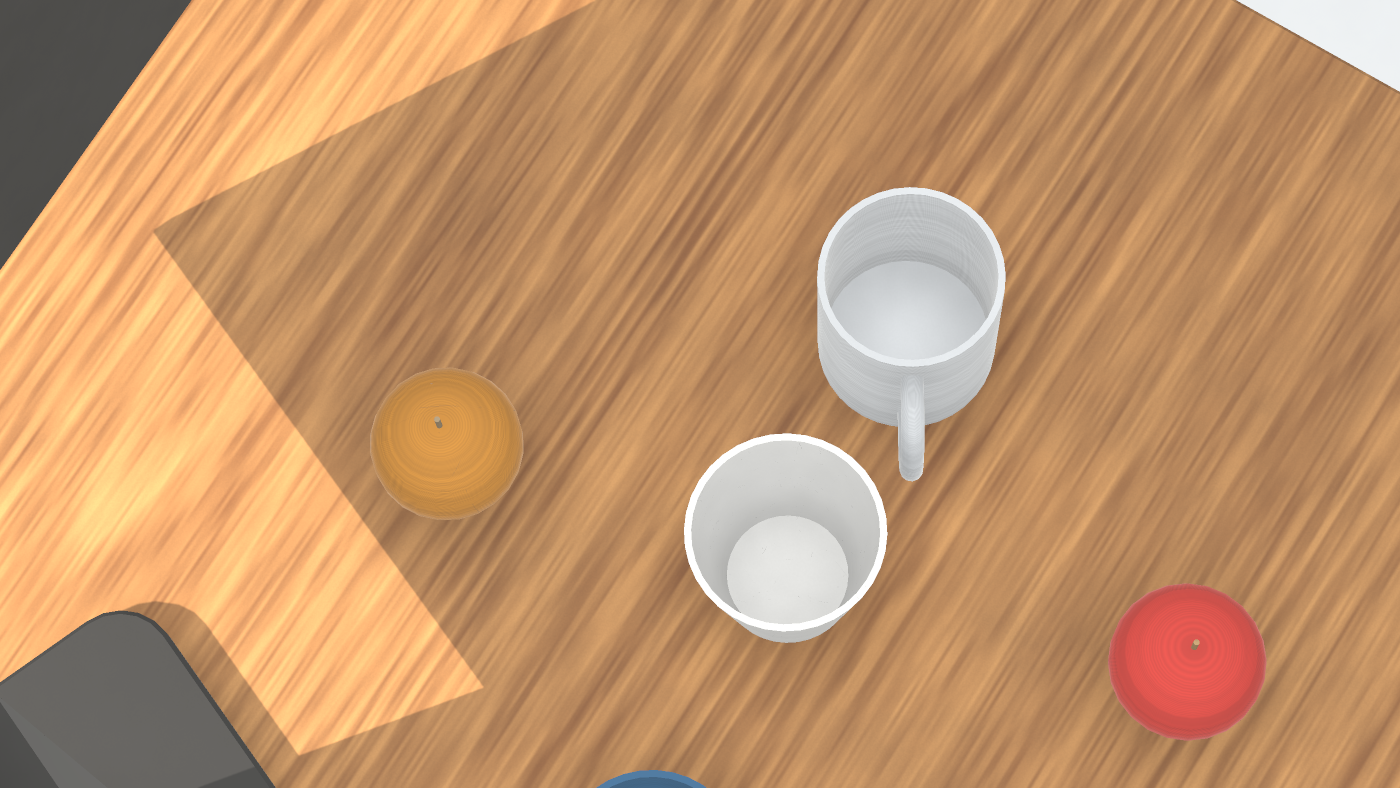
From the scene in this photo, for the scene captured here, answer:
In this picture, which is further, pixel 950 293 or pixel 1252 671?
pixel 950 293

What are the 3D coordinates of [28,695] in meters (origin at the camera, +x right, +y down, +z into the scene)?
(-0.292, 0.131, 1.546)

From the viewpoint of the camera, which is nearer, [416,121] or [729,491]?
[729,491]

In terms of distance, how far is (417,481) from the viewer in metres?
1.522

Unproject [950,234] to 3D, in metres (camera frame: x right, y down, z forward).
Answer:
(0.108, -0.069, 1.539)

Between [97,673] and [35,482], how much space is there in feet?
0.313

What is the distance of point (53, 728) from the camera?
1541 mm

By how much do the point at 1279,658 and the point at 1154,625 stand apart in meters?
0.082

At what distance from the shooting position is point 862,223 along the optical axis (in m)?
1.521

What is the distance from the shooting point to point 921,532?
1.562 m

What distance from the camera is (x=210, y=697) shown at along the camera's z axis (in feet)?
5.066

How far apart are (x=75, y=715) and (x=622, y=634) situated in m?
0.240

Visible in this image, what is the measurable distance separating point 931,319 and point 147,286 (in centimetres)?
35.3

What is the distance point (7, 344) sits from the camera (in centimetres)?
160.0

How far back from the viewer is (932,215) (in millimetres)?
1525

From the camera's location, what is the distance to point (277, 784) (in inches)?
60.69

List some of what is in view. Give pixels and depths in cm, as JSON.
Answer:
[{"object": "mug", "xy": [910, 307], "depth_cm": 158.6}]
